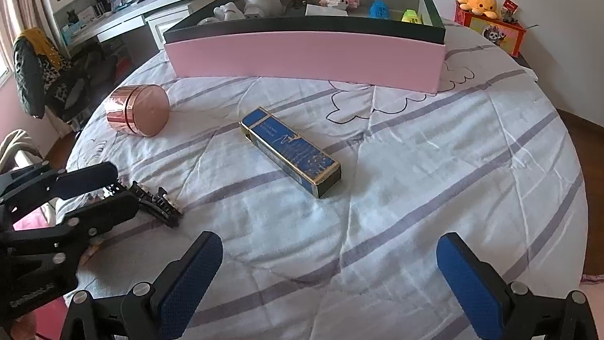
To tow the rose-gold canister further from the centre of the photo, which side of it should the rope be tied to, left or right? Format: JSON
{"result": "left"}
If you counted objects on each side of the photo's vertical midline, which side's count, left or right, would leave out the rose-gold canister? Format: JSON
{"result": "right"}
